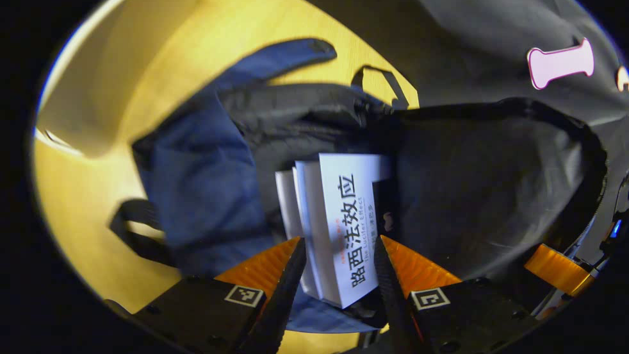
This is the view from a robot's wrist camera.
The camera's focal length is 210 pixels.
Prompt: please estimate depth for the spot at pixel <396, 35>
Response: It's 28.6 centimeters away.

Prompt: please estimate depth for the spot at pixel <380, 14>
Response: It's 23.9 centimeters away.

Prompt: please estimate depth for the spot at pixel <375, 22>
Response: It's 26.5 centimeters away.

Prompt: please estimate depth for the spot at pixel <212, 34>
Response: It's 16.7 centimeters away.

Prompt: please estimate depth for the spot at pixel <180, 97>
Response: It's 15.7 centimeters away.

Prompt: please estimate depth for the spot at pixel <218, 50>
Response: It's 17.7 centimeters away.

